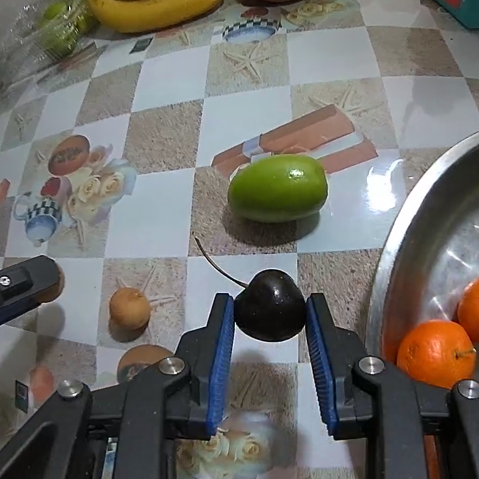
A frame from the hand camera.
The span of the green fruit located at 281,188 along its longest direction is 5.5 centimeters.
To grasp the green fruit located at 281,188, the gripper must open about 3.5 centimeters.
